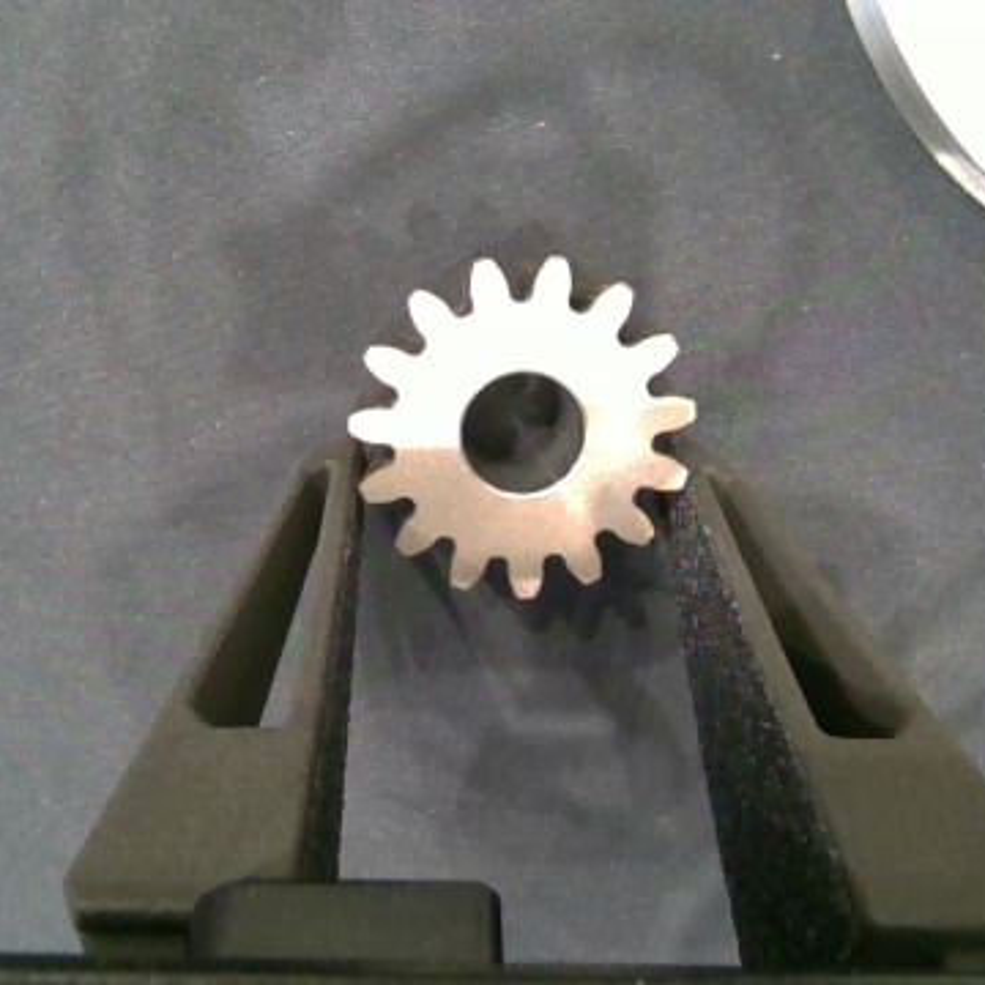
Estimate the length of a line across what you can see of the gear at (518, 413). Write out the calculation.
True span ≈ 4.0 cm
Edges: (479, 260), (555, 554)
Apparent span = √((555 - 479)² + (554 - 260)²) = 304 px
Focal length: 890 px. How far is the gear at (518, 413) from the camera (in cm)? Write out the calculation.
Depth = focal length · true span / apparent span = 890 · 4.0 / 304 = 11.7 cm
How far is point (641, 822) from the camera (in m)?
0.15
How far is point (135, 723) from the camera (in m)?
0.14
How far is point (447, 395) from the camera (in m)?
0.12
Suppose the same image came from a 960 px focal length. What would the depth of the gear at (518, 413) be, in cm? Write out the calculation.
Depth = focal length · true span / apparent span = 960 · 4.0 / 304 = 12.6 cm
